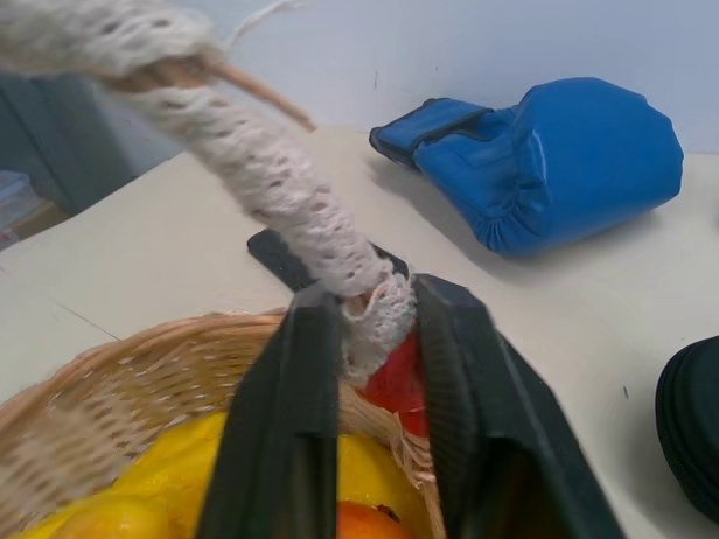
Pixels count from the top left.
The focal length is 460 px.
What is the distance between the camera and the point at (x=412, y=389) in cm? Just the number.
9
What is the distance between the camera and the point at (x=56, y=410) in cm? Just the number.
20
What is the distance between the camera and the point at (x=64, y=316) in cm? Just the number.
40
